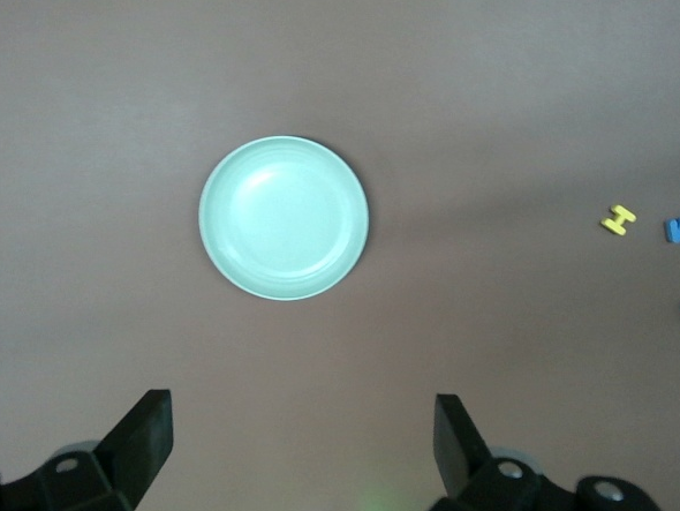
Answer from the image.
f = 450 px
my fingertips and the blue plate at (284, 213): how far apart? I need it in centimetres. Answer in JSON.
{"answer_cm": 40.6}
